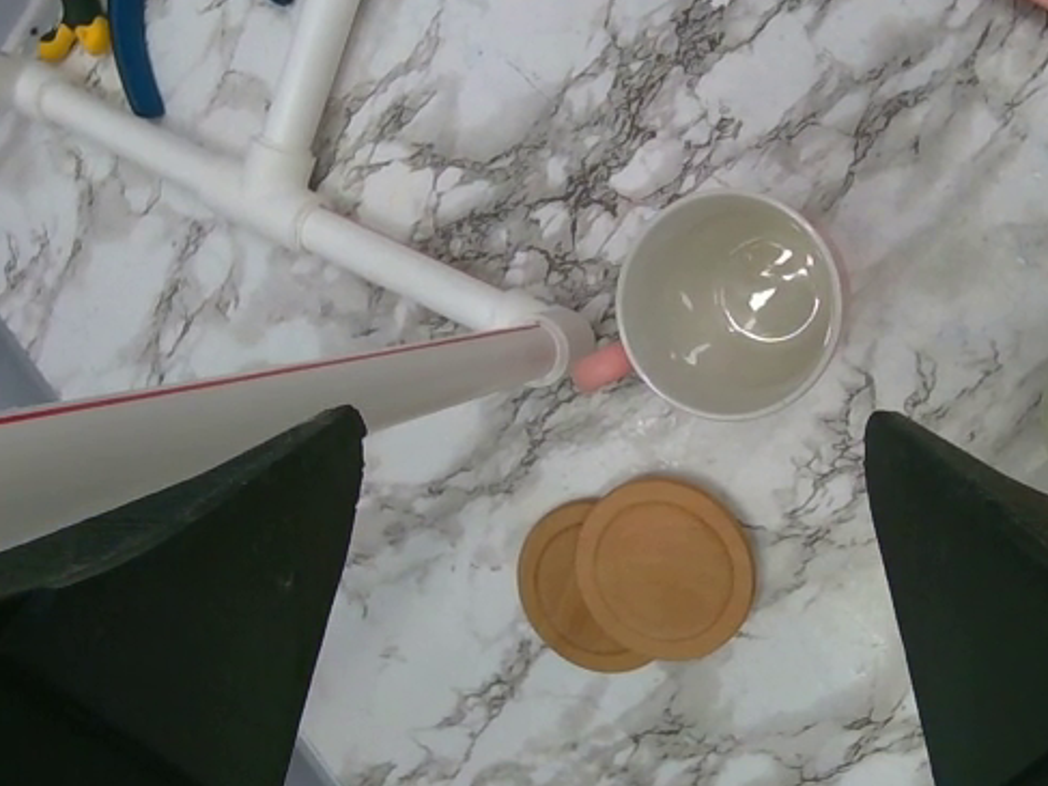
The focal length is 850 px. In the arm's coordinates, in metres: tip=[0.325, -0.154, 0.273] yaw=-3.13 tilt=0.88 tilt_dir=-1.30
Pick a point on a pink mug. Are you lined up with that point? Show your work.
Pink mug: at (730, 306)
Where the gripper would land if lowered vertically: (795, 346)
Error right in the image ≈ -0.032 m
Error up in the image ≈ 0.017 m
Image right, in the arm's axes = (cos(yaw), sin(yaw)) = (cos(-3.13), sin(-3.13)) = (-1.000, -0.012)
Image up, in the arm's axes = (-sin(yaw), cos(yaw)) = (0.012, -1.000)
Move = error right * image right + error up * image up = -0.032 * (-1.000, -0.012) + 0.017 * (0.012, -1.000) = (0.032, -0.017) m
Target = tip + move = (0.325, -0.154) + (0.032, -0.017) = (0.357, -0.171) m
Distance to move = sqrt(0.032^2 + (-0.017)^2) = 0.036 m
Lined up (within 0.02 m)? 0.036 >= 0.02, so no
